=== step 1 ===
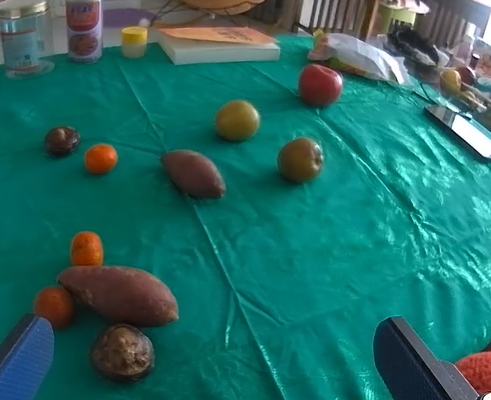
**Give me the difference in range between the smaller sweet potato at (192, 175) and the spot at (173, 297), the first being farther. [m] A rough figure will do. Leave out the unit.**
0.10

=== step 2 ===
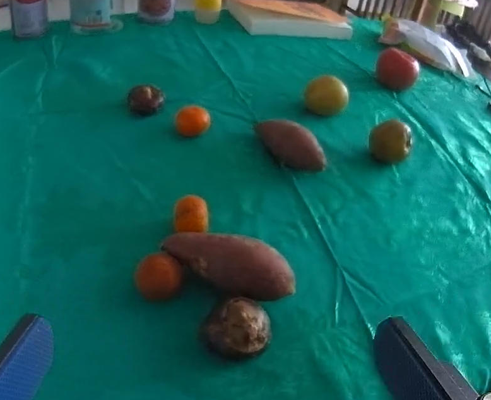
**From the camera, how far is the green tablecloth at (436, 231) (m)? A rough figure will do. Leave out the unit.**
0.35

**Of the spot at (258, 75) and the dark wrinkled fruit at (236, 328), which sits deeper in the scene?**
spot at (258, 75)

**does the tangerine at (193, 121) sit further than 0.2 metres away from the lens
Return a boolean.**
true

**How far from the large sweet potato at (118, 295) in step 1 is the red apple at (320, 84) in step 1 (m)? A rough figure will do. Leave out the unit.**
0.44

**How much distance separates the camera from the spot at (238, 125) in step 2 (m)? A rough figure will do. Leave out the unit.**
0.42

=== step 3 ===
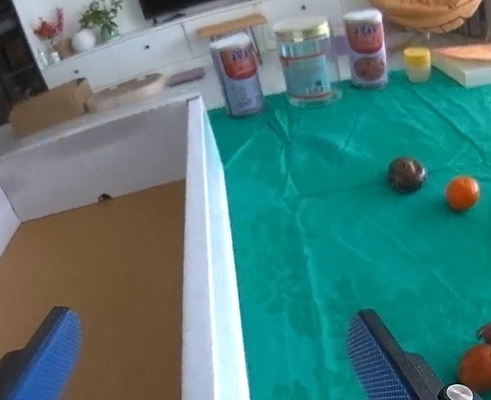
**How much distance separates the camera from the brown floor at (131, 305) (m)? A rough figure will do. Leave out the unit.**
0.32

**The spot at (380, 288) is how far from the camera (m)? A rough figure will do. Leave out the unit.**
0.29

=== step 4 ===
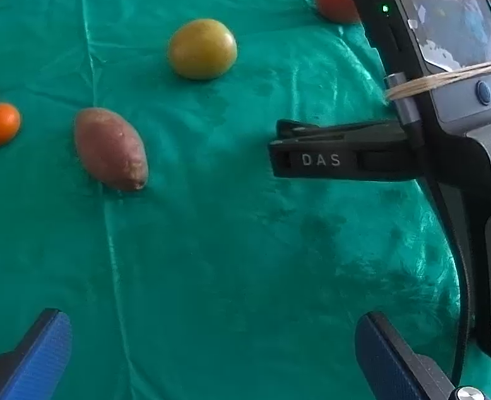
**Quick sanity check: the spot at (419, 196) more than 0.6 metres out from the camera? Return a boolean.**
false

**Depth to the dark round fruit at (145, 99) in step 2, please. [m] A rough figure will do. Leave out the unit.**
0.39

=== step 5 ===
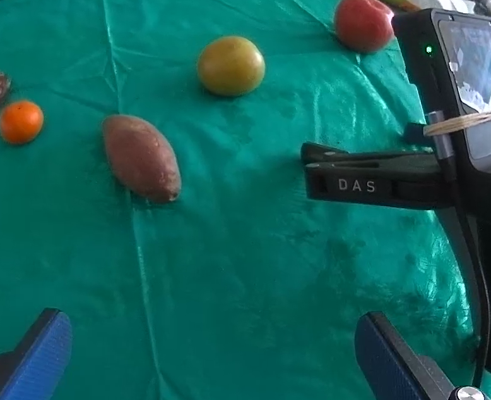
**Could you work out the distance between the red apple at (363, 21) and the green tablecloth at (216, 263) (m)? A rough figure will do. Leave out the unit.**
0.30

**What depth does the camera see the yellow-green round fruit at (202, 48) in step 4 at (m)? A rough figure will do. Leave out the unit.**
0.28

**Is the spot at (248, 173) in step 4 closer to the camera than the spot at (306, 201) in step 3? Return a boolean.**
true

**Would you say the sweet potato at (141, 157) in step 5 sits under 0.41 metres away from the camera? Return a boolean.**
true

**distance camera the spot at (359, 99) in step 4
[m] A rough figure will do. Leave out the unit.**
0.31

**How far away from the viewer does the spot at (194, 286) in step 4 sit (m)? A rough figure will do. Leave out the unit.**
0.21

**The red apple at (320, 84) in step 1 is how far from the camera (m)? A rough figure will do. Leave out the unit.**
0.56

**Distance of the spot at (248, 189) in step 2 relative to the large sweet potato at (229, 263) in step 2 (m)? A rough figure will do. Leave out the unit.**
0.11

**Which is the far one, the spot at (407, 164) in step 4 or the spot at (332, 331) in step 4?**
spot at (332, 331) in step 4

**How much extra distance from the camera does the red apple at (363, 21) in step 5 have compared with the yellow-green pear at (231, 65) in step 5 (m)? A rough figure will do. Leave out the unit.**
0.08

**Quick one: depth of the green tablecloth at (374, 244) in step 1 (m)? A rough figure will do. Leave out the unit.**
0.38

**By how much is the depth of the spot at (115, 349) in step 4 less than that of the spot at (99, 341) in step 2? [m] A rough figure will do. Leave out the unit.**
0.04

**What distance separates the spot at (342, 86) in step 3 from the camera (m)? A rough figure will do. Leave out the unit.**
0.63

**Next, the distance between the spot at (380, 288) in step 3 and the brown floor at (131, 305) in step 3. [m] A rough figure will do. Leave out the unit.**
0.21

